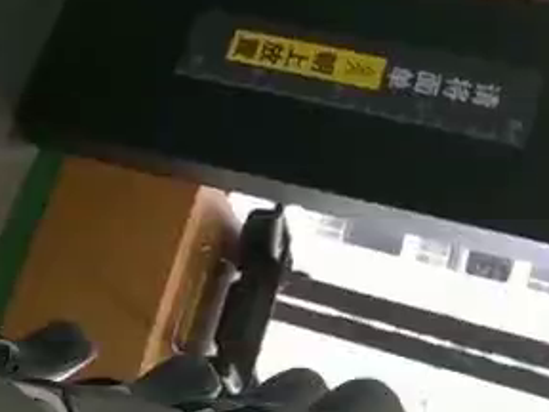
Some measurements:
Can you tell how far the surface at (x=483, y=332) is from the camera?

I'd estimate 319 centimeters.

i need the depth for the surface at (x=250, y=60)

Somewhere near 50 centimeters.

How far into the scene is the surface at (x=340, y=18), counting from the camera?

About 50 centimeters.

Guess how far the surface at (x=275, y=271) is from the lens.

I'd say 67 centimeters.

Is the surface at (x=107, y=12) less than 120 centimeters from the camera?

Yep

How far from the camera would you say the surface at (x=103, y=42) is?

The camera is 52 centimeters from the surface at (x=103, y=42).

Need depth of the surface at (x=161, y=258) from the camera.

The camera is 62 centimeters from the surface at (x=161, y=258).

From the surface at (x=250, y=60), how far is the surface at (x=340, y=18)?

Looks like 6 centimeters.

